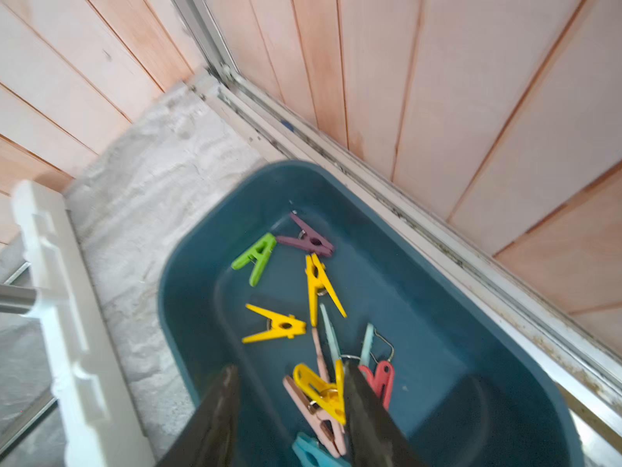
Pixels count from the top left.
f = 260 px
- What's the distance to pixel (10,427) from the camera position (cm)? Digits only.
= 25.2
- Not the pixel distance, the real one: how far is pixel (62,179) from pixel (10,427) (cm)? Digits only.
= 28.4
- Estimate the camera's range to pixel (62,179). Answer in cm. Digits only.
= 34.9
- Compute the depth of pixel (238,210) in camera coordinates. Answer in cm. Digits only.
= 21.9
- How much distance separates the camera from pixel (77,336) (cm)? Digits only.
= 23.3
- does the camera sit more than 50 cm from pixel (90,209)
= no
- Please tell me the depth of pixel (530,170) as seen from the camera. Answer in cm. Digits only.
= 16.7
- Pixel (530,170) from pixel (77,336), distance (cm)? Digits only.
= 38.3
